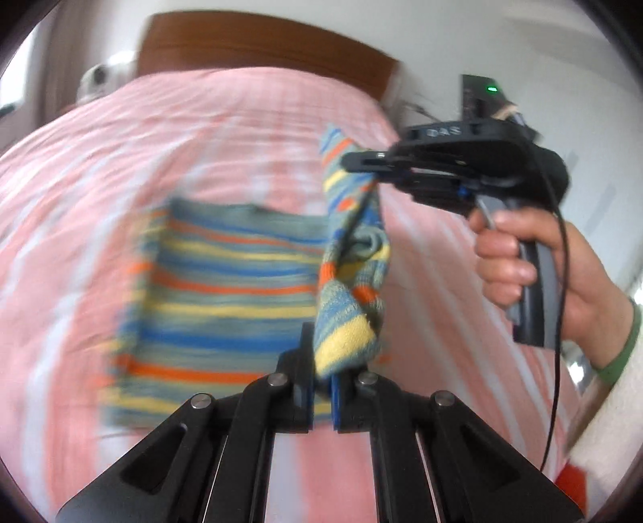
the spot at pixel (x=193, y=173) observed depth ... 33 cm.
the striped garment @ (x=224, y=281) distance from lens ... 22 cm.
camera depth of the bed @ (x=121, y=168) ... 28 cm.
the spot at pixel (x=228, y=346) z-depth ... 17 cm.
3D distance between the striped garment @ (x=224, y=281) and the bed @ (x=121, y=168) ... 30 cm.
